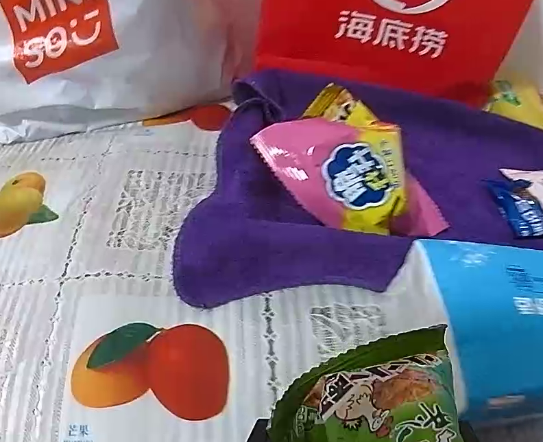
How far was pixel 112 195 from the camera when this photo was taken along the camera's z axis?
0.280 m

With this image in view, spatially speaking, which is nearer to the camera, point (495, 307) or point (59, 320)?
point (495, 307)

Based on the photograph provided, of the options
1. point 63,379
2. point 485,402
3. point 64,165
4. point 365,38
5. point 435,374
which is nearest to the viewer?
point 435,374

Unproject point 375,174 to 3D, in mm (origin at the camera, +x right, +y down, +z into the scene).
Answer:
(55, -26, 223)

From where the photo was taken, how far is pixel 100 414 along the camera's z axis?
0.173 m

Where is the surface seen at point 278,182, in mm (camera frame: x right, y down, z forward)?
(4, -22, 242)

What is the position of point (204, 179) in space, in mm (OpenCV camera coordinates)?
(-48, -30, 298)

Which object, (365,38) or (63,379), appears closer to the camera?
(63,379)

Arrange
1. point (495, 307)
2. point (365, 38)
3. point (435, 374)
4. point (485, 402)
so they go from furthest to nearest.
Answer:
point (365, 38) → point (495, 307) → point (485, 402) → point (435, 374)

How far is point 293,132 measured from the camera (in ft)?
0.760

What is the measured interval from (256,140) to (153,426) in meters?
0.156

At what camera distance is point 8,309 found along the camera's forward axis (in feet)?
0.691

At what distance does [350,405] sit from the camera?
0.092m

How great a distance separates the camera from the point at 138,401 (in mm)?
179

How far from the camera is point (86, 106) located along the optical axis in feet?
1.064

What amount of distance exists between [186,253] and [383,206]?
0.347ft

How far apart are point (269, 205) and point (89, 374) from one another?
128mm

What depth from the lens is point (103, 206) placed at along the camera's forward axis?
272 millimetres

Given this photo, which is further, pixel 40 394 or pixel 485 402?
pixel 40 394

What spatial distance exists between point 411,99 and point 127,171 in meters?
0.250

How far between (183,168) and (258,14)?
0.204m

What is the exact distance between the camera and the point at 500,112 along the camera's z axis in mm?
381

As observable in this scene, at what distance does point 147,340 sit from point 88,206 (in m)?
0.117
